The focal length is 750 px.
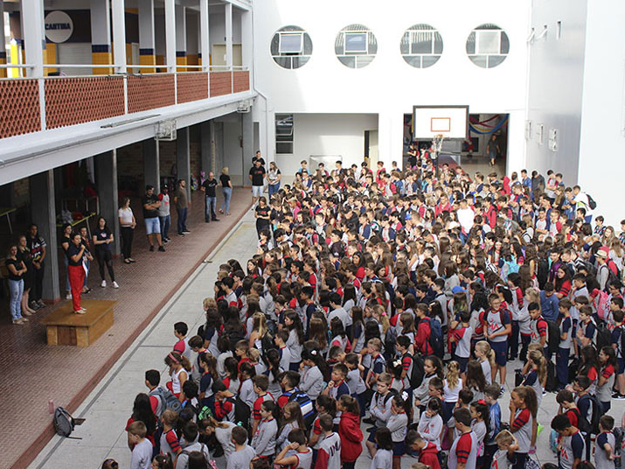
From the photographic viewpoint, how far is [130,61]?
2509 cm

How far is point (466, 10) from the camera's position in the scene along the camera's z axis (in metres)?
26.7

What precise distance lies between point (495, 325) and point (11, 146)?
707 cm

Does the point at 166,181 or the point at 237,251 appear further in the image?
the point at 166,181

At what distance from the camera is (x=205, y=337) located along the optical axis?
9.69 metres

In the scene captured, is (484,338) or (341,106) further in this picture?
(341,106)

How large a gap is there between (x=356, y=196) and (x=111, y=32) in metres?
13.4

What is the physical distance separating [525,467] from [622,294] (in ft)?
16.3

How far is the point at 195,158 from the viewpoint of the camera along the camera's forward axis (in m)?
28.6

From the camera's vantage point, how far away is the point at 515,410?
26.1ft

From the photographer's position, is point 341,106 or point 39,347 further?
point 341,106

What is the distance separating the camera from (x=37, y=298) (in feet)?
45.7

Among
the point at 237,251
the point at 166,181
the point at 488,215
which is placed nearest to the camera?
the point at 488,215

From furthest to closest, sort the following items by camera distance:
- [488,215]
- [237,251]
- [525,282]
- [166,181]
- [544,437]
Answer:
[166,181], [237,251], [488,215], [525,282], [544,437]

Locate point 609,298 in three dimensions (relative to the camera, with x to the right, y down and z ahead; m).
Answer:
(4.44, 0.96, 11.15)

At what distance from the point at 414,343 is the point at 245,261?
8.69 meters

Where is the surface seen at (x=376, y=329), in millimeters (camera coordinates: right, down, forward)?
(824, 1224, 9623)

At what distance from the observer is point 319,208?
56.2 feet

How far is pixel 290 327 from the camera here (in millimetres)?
9701

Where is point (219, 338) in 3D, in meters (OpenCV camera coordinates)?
(-1.16, 1.29, 9.29)

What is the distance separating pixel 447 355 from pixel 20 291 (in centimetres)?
733

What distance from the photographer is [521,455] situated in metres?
7.99

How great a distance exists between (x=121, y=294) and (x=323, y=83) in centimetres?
1518
